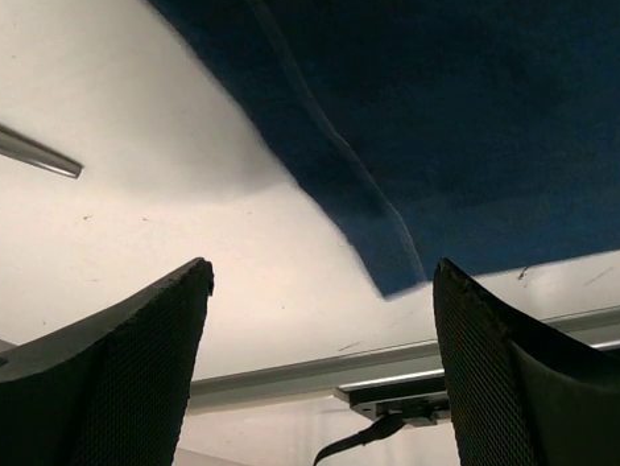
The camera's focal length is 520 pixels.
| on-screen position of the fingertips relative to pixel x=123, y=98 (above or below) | below |
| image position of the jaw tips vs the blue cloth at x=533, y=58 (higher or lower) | lower |
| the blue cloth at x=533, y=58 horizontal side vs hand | right |
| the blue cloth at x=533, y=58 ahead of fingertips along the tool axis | 2.3 cm |
